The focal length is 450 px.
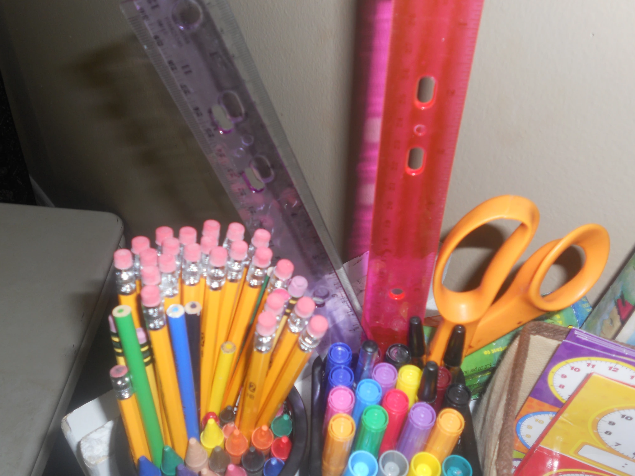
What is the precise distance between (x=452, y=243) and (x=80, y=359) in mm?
547

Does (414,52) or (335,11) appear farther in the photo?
(335,11)

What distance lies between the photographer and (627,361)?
0.28m

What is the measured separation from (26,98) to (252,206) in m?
1.21

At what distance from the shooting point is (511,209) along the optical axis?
0.32m

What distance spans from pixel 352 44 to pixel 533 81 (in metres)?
0.16

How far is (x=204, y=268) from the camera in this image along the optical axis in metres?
0.29

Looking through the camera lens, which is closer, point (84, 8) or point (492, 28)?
point (492, 28)

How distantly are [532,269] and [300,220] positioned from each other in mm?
174

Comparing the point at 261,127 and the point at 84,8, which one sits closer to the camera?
the point at 261,127

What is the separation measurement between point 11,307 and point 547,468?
68 cm

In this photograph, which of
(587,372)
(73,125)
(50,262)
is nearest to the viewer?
(587,372)

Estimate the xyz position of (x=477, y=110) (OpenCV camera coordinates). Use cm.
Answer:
(13, -10, 37)

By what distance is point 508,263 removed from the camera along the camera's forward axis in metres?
0.33

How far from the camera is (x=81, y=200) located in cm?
126

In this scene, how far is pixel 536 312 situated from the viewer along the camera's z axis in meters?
0.35

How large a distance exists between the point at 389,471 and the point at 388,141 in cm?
22

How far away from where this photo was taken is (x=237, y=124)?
293 mm

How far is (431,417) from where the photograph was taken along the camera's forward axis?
30 cm

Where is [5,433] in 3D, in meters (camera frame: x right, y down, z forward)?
(-0.36, 0.22, 0.51)

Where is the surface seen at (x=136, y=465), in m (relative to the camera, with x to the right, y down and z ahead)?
(-0.13, 0.16, 0.32)

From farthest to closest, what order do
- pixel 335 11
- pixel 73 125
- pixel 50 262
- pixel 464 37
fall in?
pixel 73 125 → pixel 50 262 → pixel 335 11 → pixel 464 37

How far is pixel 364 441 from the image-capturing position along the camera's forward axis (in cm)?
30
